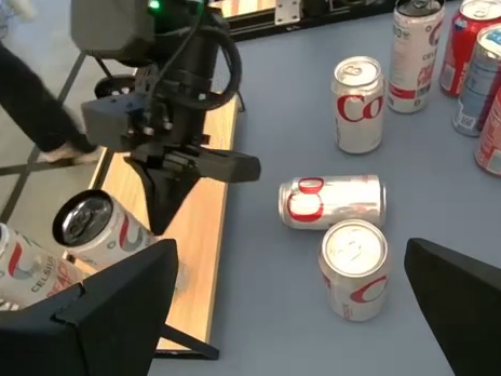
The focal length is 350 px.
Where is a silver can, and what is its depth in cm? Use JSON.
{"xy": [357, 76], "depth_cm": 43.1}
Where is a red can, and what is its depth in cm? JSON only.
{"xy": [473, 12], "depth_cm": 44.6}
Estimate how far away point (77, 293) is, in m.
0.069
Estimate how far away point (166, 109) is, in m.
0.289
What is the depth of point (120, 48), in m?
0.234
